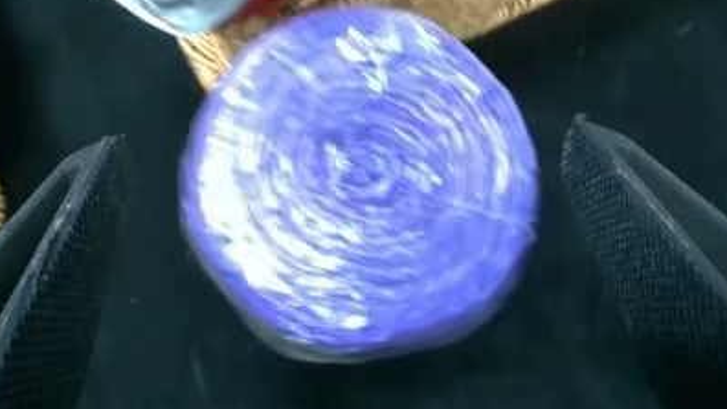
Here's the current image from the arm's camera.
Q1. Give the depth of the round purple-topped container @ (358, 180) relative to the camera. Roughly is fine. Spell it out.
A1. ten centimetres

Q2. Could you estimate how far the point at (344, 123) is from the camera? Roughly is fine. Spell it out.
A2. ten centimetres

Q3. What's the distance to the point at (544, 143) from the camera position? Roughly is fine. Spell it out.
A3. twenty-four centimetres

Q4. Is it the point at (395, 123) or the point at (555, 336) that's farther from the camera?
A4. the point at (555, 336)

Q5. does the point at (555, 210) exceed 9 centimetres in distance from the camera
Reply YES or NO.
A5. YES

